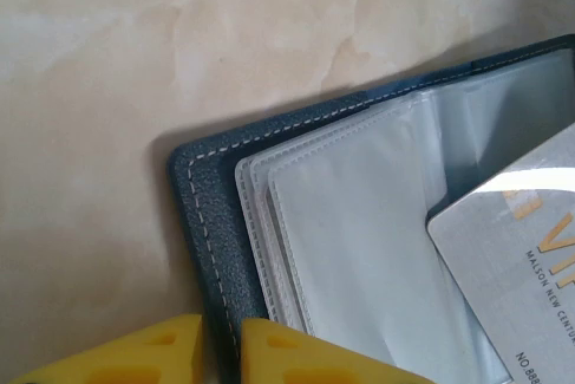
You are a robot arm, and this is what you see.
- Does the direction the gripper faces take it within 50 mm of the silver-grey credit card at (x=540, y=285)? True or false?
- False
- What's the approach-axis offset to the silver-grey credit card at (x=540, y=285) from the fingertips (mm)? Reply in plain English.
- The forward offset of the silver-grey credit card at (x=540, y=285) from the gripper's fingertips along the tool axis is 36 mm.
